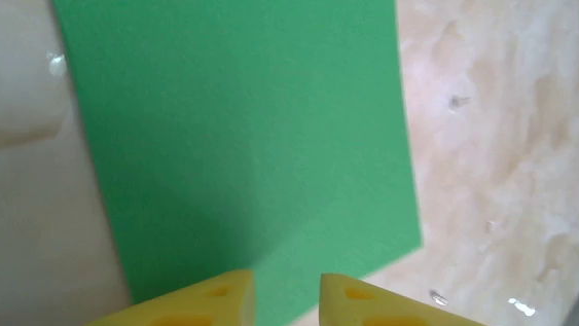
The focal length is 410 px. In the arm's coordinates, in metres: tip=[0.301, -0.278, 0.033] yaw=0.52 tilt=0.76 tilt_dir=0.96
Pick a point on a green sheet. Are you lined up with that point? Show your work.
Green sheet: at (228, 27)
Going straight down, the gripper lands at: (251, 268)
Offset right in the picture ≈ -0.006 m
Offset up in the picture ≈ 0.060 m
Picture right, in the arm's axes = (cos(yaw), sin(yaw)) = (cos(0.52), sin(0.52)) = (0.868, 0.497)
Picture up, in the arm's axes = (-sin(yaw), cos(yaw)) = (-0.497, 0.868)
Move = offset right · picture right + offset up · picture up = -0.006 · (0.868, 0.497) + 0.060 · (-0.497, 0.868) = (-0.035, 0.049) m
Target = tip + move = (0.301, -0.278) + (-0.035, 0.049) = (0.266, -0.229) m
Distance to move = √((-0.035)² + 0.049²) = 0.060 m
Lined up (within 0.02 m)? 0.060 ≥ 0.02, so no
